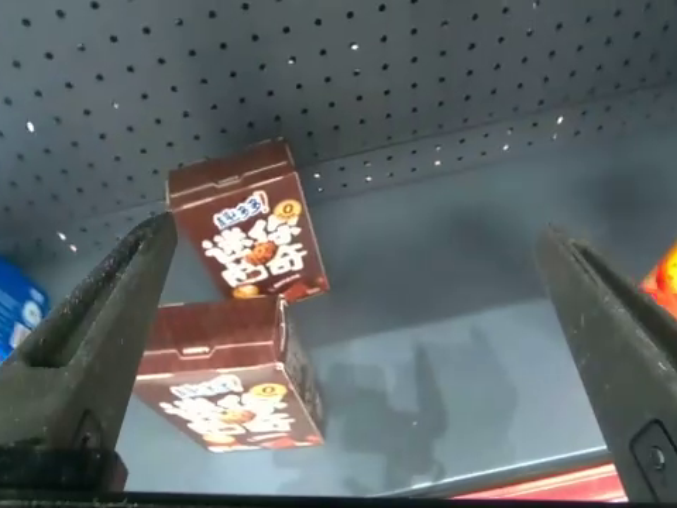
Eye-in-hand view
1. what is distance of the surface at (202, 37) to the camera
35 cm
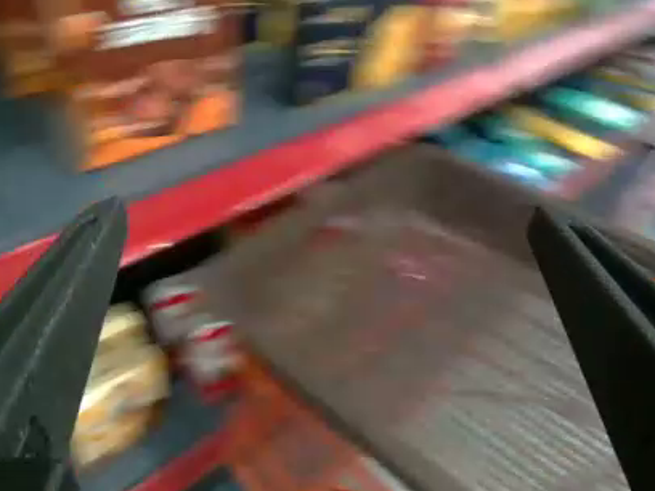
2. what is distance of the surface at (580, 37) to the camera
85 cm
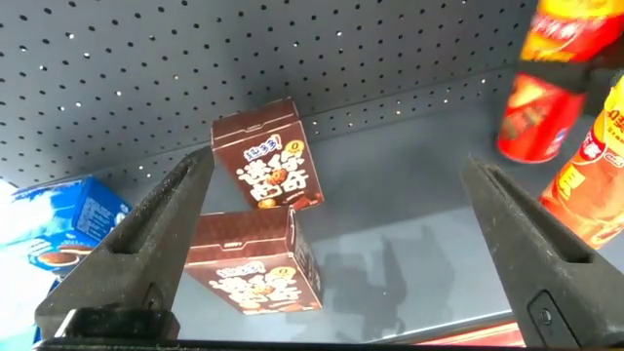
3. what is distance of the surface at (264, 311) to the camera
35 cm
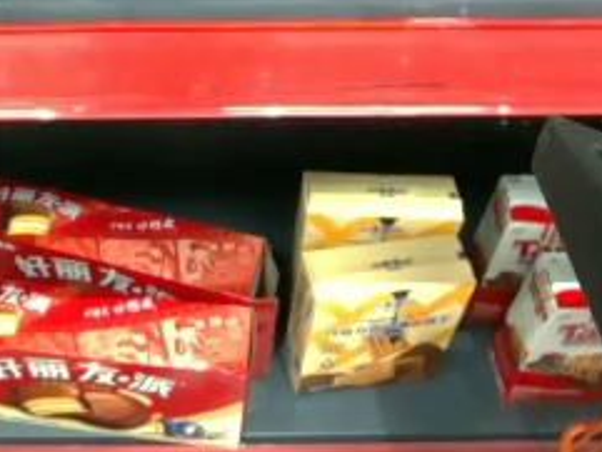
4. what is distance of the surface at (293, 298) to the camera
70 cm
